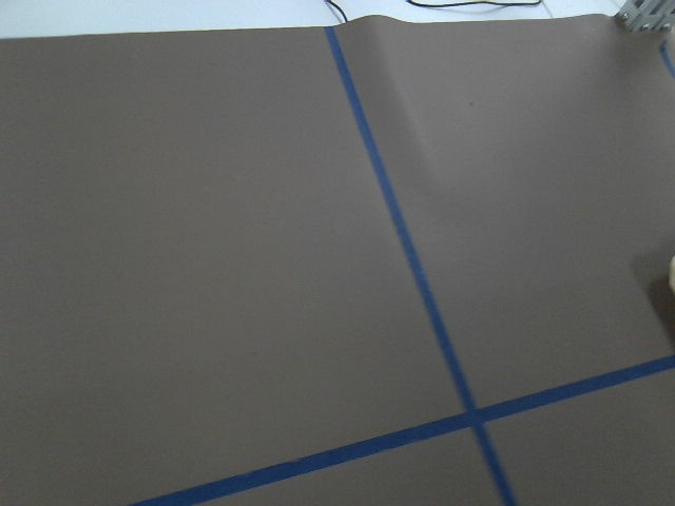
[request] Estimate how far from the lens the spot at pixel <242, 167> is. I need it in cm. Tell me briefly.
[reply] Relative to the camera, the spot at pixel <242, 167> sits at a depth of 42.1 centimeters.
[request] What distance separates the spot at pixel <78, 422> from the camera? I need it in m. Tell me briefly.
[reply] The spot at pixel <78, 422> has a depth from the camera of 0.326 meters.
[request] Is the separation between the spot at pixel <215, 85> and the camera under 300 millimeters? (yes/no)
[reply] No
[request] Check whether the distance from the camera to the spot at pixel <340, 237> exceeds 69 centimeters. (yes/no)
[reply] No
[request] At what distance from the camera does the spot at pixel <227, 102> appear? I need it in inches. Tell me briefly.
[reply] From the viewpoint of this photo, the spot at pixel <227, 102> is 17.7 inches away.
